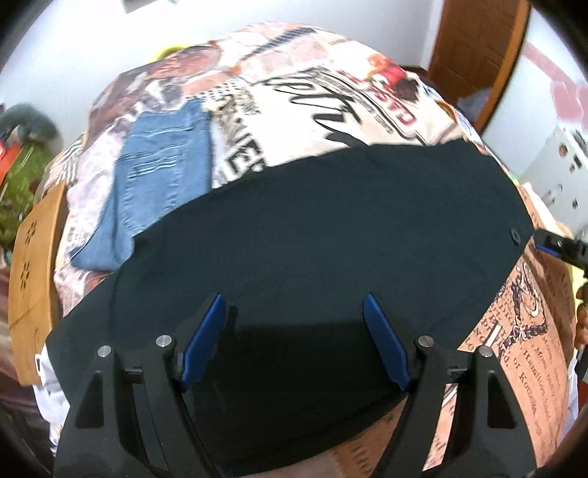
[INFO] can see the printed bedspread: Yes
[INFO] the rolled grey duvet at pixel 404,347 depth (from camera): No rolled grey duvet visible
